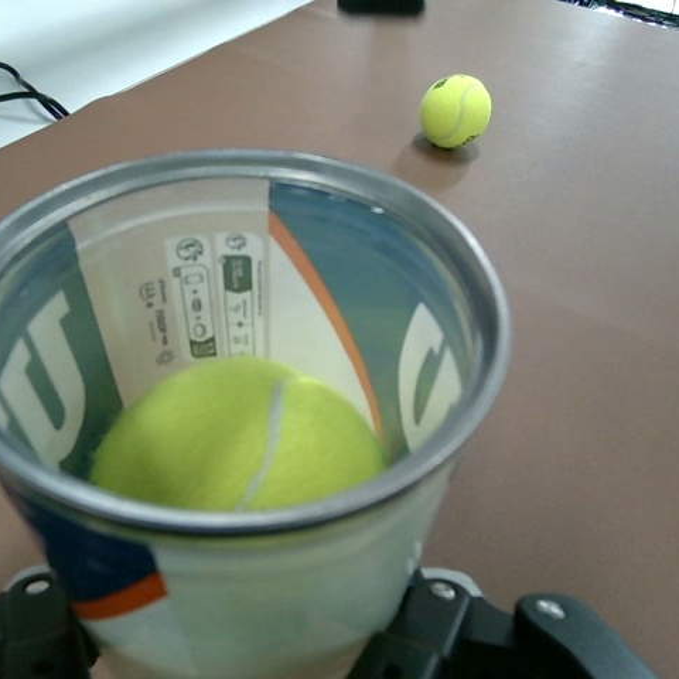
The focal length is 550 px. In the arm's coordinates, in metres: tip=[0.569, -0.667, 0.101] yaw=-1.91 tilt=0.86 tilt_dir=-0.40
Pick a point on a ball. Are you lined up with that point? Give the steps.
Ball: at (239, 437)
Going straight down, the gripper lands at: (250, 552)
Offset right in the picture ≈ -0.003 m
Offset up in the picture ≈ 0.016 m
Picture right, in the arm's axes = (cos(yaw), sin(yaw)) = (cos(-1.91), sin(-1.91)) = (-0.333, -0.943)
Picture up, in the arm's axes = (-sin(yaw), cos(yaw)) = (0.943, -0.333)
Move = offset right × picture right + offset up × picture up = -0.003 × (-0.333, -0.943) + 0.016 × (0.943, -0.333) = (0.016, -0.002) m
Target = tip + move = (0.569, -0.667) + (0.016, -0.002) = (0.585, -0.669) m
Length of the move = √(0.016² + (-0.002)²) = 0.016 m
Lined up (within 0.02 m)? 0.016 < 0.02, so yes
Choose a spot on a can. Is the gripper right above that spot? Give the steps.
Can: at (252, 601)
Going straight down, the gripper lands at: (250, 552)
Offset right in the picture ≈ 0.001 m
Offset up in the picture ≈ -0.041 m
Picture right, in the arm's axes = (cos(yaw), sin(yaw)) = (cos(-1.91), sin(-1.91)) = (-0.333, -0.943)
Picture up, in the arm's axes = (-sin(yaw), cos(yaw)) = (0.943, -0.333)
Move = offset right × picture right + offset up × picture up = 0.001 × (-0.333, -0.943) + (-0.041) × (0.943, -0.333) = (-0.039, 0.013) m
Target = tip + move = (0.569, -0.667) + (-0.039, 0.013) = (0.530, -0.654) m
Length of the move = √((-0.039)² + 0.013²) = 0.041 m
Lined up (within 0.02 m)? 0.041 ≥ 0.02, so no
